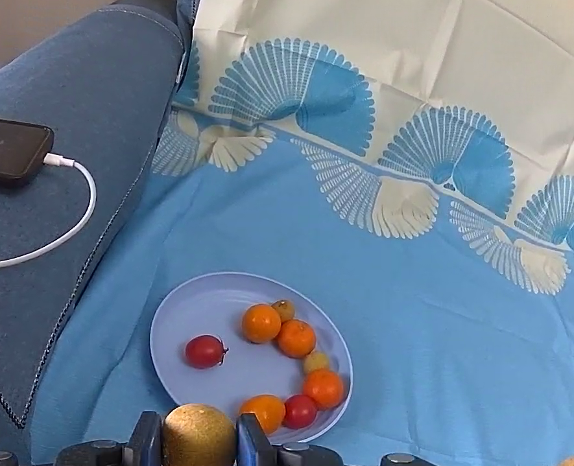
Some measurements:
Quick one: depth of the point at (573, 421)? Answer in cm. 52.1 centimetres
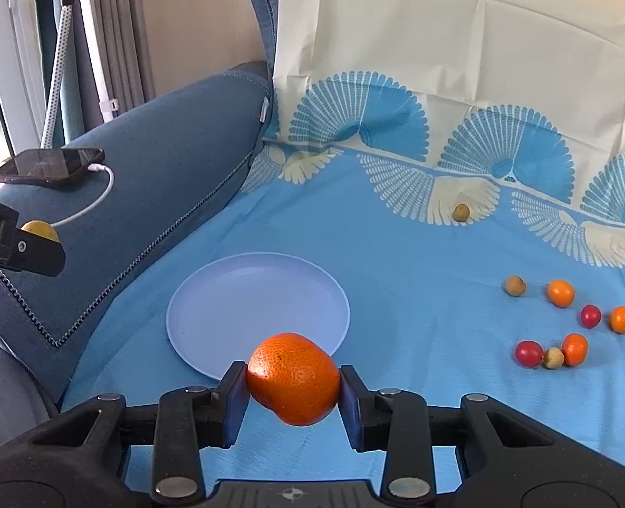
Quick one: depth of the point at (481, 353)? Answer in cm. 39.1 centimetres
